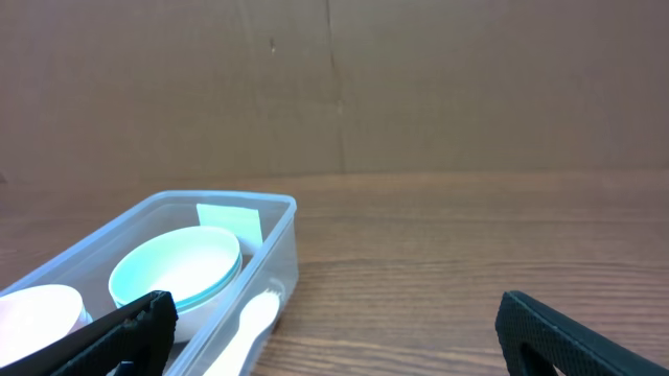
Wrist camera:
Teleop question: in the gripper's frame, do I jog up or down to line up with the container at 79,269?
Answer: down
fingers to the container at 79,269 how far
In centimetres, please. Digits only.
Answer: 31.5
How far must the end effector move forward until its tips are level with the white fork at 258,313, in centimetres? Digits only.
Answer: 17.4
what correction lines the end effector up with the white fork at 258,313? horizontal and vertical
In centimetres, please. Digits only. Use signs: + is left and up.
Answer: (+7.1, -17.6)
